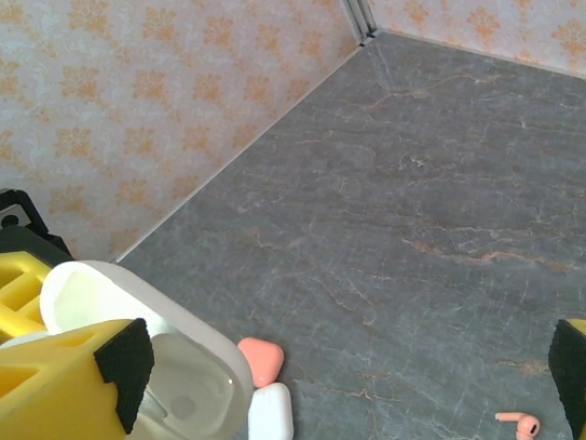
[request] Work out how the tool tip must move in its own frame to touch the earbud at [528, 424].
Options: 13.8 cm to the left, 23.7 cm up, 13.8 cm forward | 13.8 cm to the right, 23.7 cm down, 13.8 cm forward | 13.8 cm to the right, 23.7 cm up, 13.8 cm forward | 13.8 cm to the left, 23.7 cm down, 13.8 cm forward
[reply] 13.8 cm to the right, 23.7 cm down, 13.8 cm forward
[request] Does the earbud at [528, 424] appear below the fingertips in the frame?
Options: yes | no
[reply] yes
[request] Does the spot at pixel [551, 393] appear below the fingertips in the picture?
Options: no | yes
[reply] yes
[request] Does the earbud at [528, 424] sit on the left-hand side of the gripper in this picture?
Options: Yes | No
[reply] No
